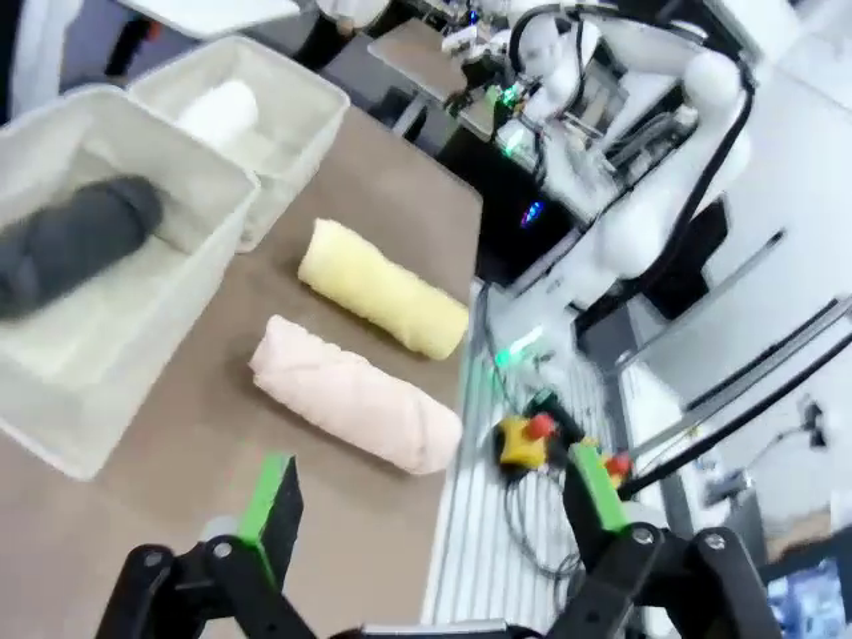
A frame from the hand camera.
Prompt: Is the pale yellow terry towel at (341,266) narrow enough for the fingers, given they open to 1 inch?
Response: No

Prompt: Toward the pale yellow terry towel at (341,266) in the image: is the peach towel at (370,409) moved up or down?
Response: up

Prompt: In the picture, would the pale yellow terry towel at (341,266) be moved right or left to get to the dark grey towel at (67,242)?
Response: left

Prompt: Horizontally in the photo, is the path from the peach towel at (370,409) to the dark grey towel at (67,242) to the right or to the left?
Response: left

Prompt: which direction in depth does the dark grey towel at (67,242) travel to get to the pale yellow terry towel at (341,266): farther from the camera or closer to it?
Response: farther

